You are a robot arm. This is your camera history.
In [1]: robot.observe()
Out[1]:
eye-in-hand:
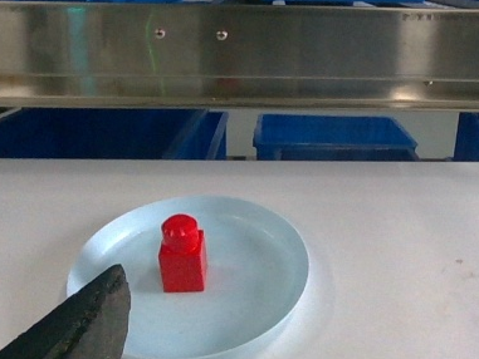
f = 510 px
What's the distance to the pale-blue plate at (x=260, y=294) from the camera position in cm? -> 38.6 cm
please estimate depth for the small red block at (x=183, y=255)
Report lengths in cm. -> 37.1 cm
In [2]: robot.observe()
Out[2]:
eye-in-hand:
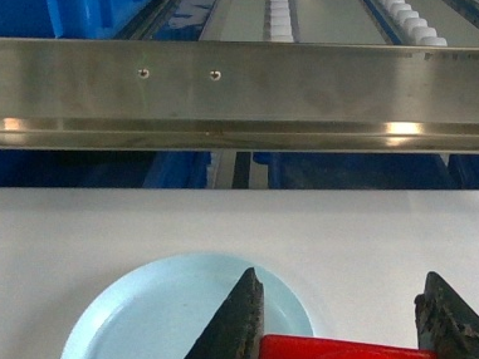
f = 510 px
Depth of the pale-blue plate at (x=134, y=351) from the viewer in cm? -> 38.4 cm
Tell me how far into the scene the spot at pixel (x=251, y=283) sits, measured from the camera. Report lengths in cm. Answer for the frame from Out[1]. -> 39.7 cm
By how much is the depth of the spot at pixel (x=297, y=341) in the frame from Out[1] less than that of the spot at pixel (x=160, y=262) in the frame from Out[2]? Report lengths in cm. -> 7.8 cm
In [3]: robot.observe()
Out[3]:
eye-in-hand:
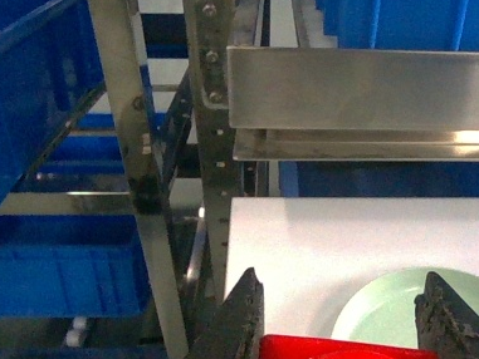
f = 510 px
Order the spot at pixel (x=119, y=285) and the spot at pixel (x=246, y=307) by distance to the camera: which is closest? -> The spot at pixel (x=246, y=307)
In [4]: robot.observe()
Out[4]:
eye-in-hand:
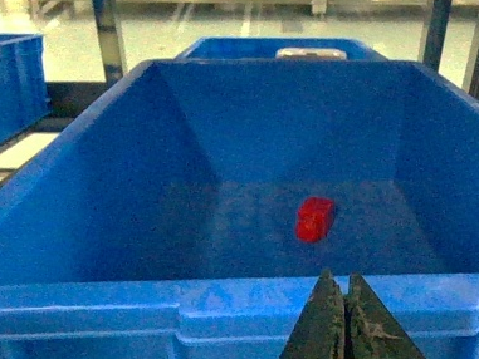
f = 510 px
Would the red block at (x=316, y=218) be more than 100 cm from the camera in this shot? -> Nope
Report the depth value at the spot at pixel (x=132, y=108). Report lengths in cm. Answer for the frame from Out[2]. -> 42.1 cm
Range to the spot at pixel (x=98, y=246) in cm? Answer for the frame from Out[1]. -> 42.3 cm
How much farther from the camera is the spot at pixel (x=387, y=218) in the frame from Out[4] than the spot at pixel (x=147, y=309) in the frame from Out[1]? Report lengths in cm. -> 21.6 cm
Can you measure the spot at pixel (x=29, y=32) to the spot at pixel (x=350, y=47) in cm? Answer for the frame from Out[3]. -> 43.3 cm
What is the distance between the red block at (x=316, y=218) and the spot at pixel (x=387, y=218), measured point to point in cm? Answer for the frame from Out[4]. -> 10.8 cm
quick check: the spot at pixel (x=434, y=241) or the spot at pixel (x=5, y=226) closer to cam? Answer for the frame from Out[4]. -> The spot at pixel (x=5, y=226)
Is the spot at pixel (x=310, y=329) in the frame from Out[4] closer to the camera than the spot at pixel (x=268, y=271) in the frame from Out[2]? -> Yep
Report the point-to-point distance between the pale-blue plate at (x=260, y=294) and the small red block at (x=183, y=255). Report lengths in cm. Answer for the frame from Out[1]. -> 6.8 cm
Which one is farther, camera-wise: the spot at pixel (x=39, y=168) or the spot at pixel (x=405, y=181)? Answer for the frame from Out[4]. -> The spot at pixel (x=405, y=181)
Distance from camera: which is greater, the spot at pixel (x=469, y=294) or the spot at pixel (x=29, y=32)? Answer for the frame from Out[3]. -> The spot at pixel (x=29, y=32)
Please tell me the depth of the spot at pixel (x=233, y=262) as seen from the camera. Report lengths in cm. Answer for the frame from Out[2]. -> 43.0 cm
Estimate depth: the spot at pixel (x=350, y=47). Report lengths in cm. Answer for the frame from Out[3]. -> 37.9 cm
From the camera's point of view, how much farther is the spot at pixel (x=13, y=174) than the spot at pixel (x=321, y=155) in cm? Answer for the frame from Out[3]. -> 18.9 cm
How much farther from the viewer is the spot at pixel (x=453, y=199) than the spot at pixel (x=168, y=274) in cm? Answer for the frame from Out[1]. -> 11.9 cm
